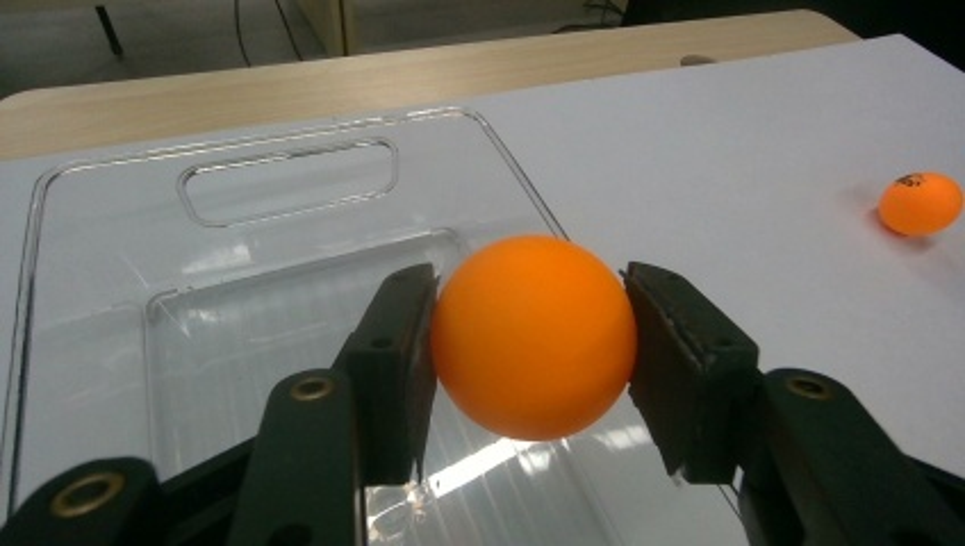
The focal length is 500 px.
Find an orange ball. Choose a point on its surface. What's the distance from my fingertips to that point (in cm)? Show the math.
Where the fingertips would meet: pixel (524, 305), depth: about 11.4 cm
Orange ball: pixel (533, 328), depth: about 7.7 cm
Forward = object depth - fingertip depth = 7.7 - 11.4 = -3.7 cm
Right of the fingertips: about -0.2 cm
Down from the fingertips: about 0.1 cm
Distance = sqrt(forward^2 + right^2 + down^2) = sqrt((-3.7)^2 + (-0.2)^2 + 0.1^2) = 3.7 cm
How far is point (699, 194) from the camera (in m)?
0.322
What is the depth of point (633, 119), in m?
0.362
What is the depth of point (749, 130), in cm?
37.4
